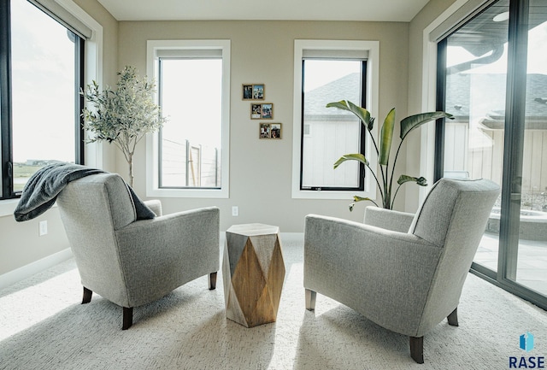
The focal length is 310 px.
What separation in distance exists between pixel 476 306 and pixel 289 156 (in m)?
2.28

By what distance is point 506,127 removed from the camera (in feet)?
7.45

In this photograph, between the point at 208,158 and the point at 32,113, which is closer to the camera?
the point at 32,113

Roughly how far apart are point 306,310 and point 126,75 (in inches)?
103

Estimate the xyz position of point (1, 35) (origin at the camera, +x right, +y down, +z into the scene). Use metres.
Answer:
(-1.99, -1.09, 2.25)

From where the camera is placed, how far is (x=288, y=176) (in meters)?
3.65

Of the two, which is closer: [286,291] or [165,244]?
[165,244]

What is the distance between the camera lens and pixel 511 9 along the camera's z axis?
223 centimetres

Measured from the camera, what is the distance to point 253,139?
3627mm

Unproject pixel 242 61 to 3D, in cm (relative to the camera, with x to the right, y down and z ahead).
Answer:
(-36, -144, 359)

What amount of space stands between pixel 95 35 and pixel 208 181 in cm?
195

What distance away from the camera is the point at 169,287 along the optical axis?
182cm

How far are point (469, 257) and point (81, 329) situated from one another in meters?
2.04

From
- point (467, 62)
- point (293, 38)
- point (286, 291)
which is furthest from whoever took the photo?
point (293, 38)

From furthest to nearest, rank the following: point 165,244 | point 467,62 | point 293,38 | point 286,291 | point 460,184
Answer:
point 293,38, point 467,62, point 286,291, point 165,244, point 460,184

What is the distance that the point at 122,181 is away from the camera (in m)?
1.63

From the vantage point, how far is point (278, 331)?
1.65m

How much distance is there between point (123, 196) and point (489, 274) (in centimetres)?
276

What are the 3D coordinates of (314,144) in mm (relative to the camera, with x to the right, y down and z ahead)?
(510, -494, 3781)

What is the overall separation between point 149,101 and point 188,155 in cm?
97

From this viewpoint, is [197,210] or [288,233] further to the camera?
[288,233]

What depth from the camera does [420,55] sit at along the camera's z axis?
129 inches

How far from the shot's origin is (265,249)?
5.49 ft
